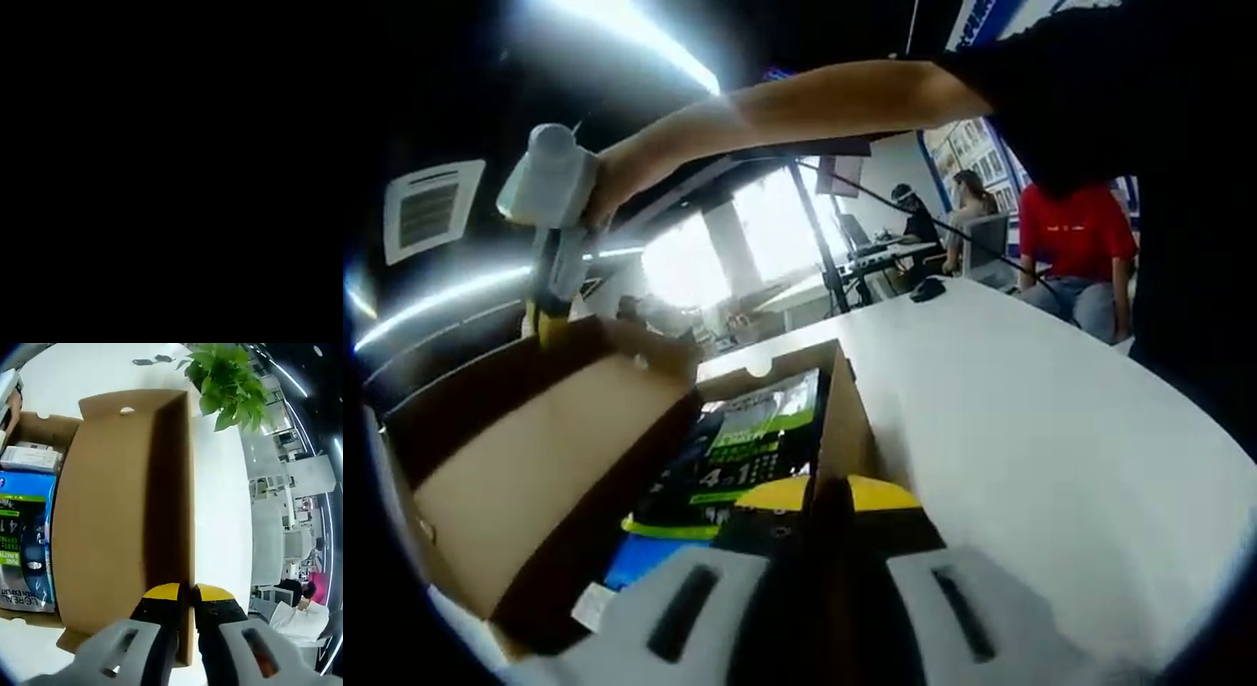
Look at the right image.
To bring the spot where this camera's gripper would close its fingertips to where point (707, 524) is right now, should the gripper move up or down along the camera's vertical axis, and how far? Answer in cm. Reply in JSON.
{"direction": "down", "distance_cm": 4.7}

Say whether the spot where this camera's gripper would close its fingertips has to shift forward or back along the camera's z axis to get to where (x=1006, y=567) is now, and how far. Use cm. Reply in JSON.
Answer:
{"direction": "back", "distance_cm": 2.1}

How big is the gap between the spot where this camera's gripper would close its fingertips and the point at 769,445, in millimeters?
68

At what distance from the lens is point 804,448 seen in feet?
0.57

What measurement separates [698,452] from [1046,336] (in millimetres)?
400

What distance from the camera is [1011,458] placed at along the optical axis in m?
0.18

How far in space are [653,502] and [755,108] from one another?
31.7 cm

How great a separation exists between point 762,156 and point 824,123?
2.188ft

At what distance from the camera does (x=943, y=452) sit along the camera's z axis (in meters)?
0.22

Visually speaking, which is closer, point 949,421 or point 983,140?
point 949,421

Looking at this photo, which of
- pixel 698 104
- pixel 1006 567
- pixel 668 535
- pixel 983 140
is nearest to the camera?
pixel 1006 567

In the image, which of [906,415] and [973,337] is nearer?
[906,415]

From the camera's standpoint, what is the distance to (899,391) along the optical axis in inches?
13.18

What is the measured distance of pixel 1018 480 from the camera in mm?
155

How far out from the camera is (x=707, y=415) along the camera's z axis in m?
0.26

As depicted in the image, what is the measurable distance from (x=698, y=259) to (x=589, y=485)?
479.6cm

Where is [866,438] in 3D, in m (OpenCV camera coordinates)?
(0.040, 0.074, 0.235)

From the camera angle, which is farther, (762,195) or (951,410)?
(762,195)

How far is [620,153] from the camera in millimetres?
172

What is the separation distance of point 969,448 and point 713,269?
469.2 cm

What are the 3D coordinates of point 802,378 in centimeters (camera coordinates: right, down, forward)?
(-1.3, 2.8, 26.4)

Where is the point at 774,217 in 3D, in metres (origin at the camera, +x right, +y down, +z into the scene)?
(-0.630, -1.840, 4.072)

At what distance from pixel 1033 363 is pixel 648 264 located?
5.38 meters

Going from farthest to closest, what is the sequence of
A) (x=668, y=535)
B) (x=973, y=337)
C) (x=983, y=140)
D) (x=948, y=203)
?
(x=948, y=203) → (x=983, y=140) → (x=973, y=337) → (x=668, y=535)

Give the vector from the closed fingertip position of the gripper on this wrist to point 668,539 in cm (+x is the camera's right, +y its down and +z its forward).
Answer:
(-8.2, 6.0, 0.8)

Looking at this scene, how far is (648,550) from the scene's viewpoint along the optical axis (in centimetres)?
12.5

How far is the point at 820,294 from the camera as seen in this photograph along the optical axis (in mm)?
2060
